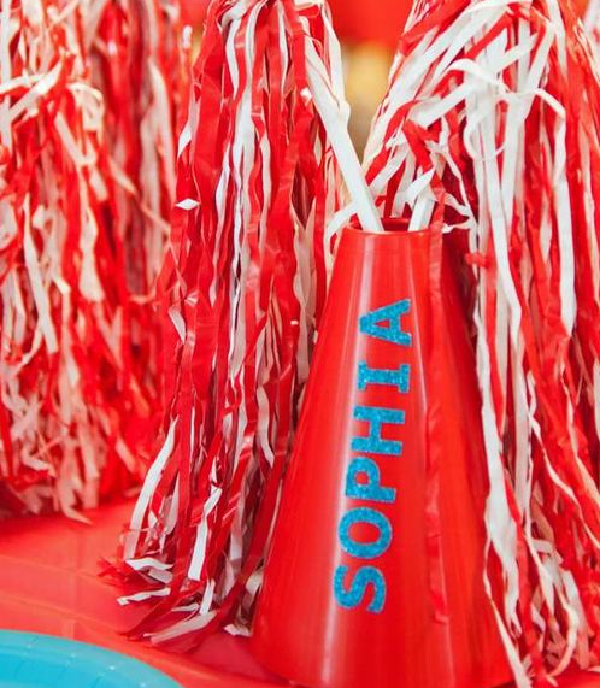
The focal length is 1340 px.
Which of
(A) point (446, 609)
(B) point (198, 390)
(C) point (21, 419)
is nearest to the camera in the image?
(A) point (446, 609)

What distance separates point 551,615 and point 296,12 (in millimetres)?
356

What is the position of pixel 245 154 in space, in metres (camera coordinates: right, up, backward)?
(-0.03, 0.11, -0.76)

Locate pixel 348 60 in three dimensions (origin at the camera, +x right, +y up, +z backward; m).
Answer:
(0.12, 0.71, -3.34)

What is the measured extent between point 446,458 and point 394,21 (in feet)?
8.13

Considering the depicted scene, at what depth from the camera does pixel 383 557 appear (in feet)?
2.20

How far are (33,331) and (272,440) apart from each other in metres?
0.25

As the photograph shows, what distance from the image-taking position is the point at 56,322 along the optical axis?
95 centimetres

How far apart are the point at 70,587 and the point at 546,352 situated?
1.07 ft

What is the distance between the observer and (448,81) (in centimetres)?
70

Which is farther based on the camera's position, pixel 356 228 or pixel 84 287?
pixel 84 287

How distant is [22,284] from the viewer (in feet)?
3.09

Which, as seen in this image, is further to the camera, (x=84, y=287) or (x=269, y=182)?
(x=84, y=287)

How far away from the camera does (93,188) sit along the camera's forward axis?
3.24 ft

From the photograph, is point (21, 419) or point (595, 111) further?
point (21, 419)

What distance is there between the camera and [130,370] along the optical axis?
3.35 feet

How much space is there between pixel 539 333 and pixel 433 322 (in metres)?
0.07

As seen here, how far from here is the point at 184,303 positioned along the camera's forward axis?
0.80 metres

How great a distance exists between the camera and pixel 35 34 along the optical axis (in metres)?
0.94

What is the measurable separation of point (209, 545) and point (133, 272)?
34cm

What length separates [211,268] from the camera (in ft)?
2.57

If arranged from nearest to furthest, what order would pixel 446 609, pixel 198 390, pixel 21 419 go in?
pixel 446 609, pixel 198 390, pixel 21 419

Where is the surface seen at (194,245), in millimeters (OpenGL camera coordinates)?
(-62, 58, -793)
